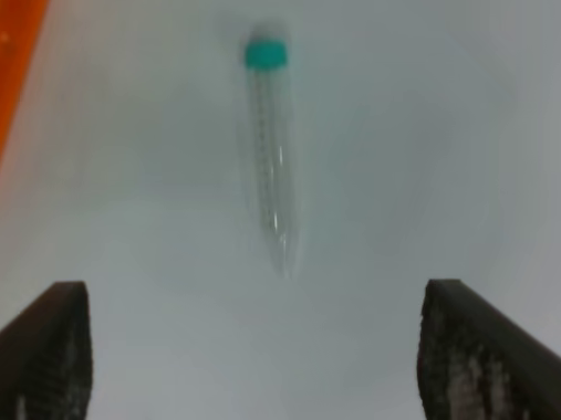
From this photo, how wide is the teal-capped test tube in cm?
1.8
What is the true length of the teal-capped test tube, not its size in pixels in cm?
12.1
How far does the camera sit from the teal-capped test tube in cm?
34.2
